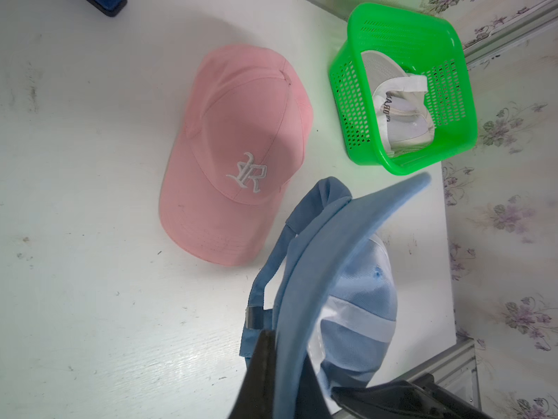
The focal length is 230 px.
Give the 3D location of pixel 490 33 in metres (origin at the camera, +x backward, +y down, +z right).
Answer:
(-0.587, -0.419, 0.538)

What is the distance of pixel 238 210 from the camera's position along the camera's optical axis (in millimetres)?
305

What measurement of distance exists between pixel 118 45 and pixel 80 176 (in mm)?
156

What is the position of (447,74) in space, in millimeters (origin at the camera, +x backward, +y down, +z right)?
(-551, -300, 400)

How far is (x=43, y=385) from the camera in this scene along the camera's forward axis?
23.9 centimetres

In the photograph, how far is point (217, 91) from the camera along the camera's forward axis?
0.252m

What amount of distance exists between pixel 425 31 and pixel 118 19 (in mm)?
552

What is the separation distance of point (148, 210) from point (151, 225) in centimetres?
1.7

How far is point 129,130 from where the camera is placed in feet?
0.944

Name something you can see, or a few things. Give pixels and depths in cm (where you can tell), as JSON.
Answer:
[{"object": "pink cap", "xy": [241, 144], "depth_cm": 25.9}, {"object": "blue cap", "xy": [358, 291]}]

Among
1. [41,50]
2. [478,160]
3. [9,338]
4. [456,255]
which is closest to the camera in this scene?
[9,338]

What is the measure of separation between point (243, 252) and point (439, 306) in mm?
558

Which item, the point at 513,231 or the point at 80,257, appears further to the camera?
the point at 513,231

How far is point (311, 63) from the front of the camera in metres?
0.435

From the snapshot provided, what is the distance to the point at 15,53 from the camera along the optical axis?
244 millimetres

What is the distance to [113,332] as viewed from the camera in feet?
0.880

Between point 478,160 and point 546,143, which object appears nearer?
point 546,143

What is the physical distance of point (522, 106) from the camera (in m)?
0.570
